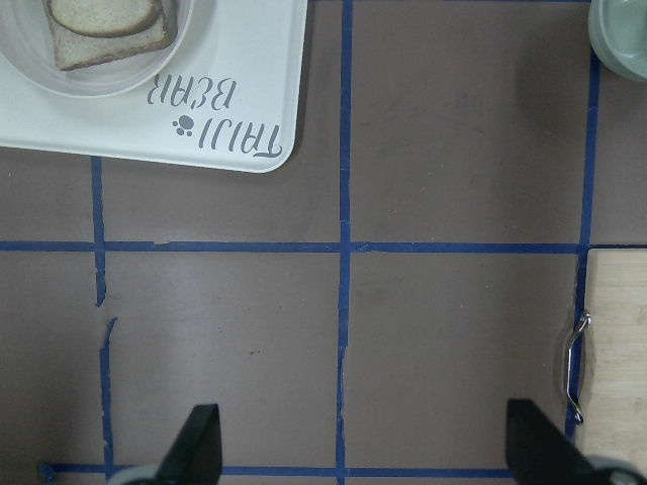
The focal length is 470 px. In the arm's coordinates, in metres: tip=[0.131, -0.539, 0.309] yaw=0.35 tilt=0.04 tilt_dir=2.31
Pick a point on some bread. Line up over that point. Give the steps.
Bread: at (86, 17)
Where the gripper would land: (343, 283)
Offset right in the picture ≈ -0.228 m
Offset up in the picture ≈ 0.250 m
Picture right, in the arm's axes = (cos(yaw), sin(yaw)) = (cos(0.35), sin(0.35)) = (0.939, 0.343)
Picture up, in the arm's axes = (-sin(yaw), cos(yaw)) = (-0.343, 0.939)
Move = offset right · picture right + offset up · picture up = -0.228 · (0.939, 0.343) + 0.250 · (-0.343, 0.939) = (-0.300, 0.157) m
New position = tip + move = (0.131, -0.539) + (-0.300, 0.157) = (-0.169, -0.382) m
Distance to move = √((-0.300)² + 0.157²) = 0.339 m
Lined up before the move (within 0.02 m)? 0.339 ≥ 0.02, so no
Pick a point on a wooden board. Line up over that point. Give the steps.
Wooden board: at (612, 431)
Where the gripper would land: (343, 283)
Offset right in the picture ≈ 0.270 m
Offset up in the picture ≈ -0.157 m
Picture right, in the arm's axes = (cos(yaw), sin(yaw)) = (cos(0.35), sin(0.35)) = (0.939, 0.343)
Picture up, in the arm's axes = (-sin(yaw), cos(yaw)) = (-0.343, 0.939)
Move = offset right · picture right + offset up · picture up = 0.270 · (0.939, 0.343) + (-0.157) · (-0.343, 0.939) = (0.307, -0.055) m
New position = tip + move = (0.131, -0.539) + (0.307, -0.055) = (0.438, -0.594) m
Distance to move = √(0.307² + (-0.055)²) = 0.312 m
Lined up before the move (within 0.02 m)? 0.312 ≥ 0.02, so no
